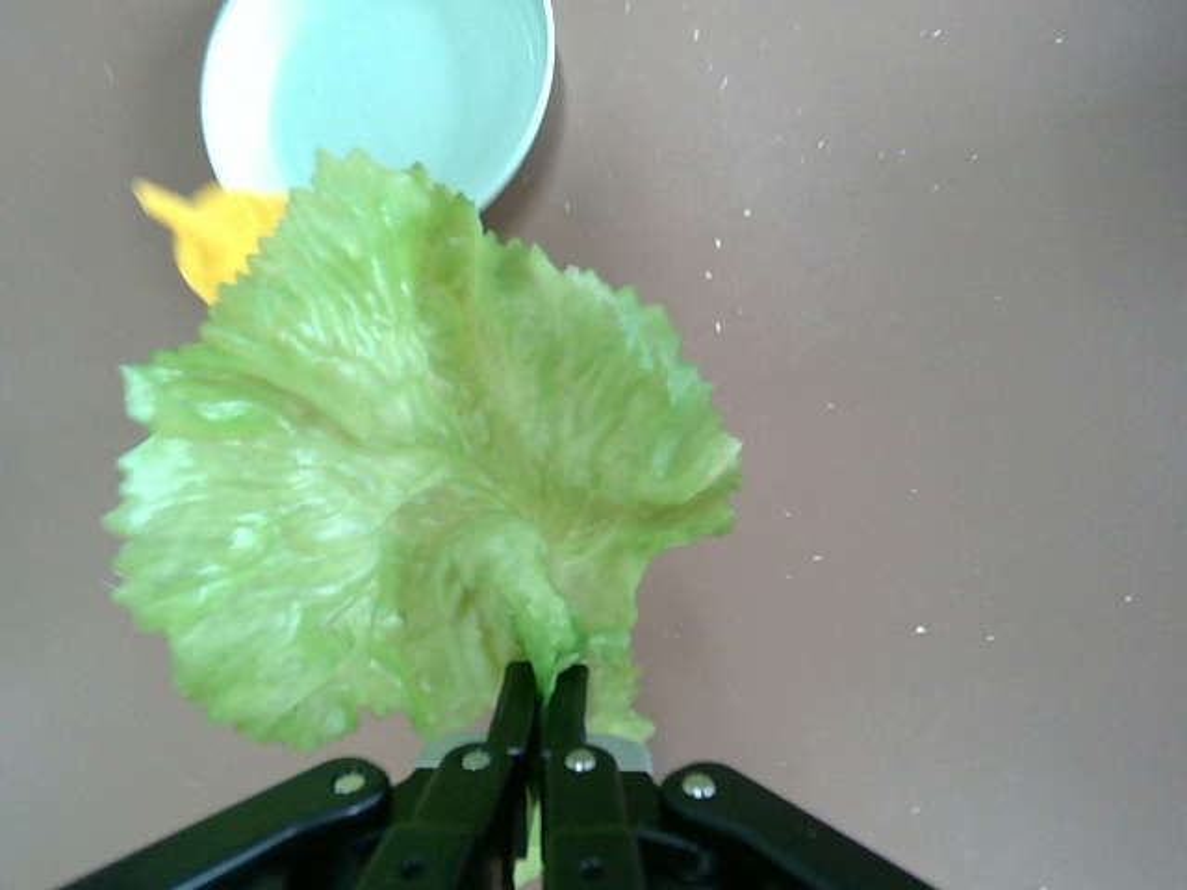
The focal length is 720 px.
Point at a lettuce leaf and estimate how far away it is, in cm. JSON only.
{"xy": [414, 471], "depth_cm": 18.4}
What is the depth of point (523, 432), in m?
0.180
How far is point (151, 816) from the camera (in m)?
0.379
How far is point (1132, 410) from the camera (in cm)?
29.9
